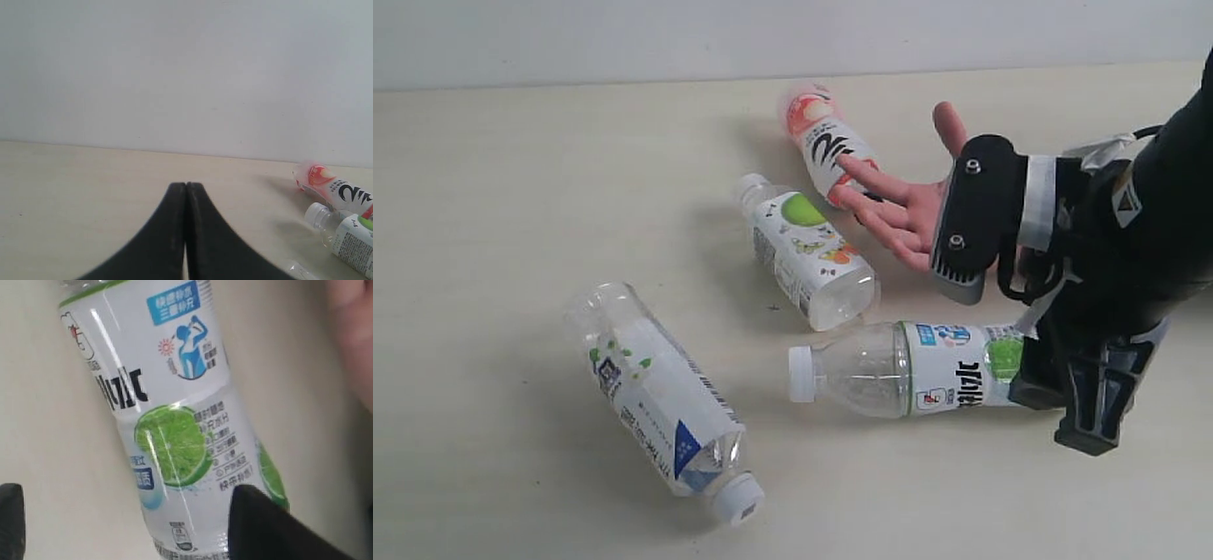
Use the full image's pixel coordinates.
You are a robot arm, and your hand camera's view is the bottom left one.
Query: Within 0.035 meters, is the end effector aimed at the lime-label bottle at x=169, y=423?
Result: Yes
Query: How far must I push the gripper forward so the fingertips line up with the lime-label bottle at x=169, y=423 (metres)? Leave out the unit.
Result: 0.059
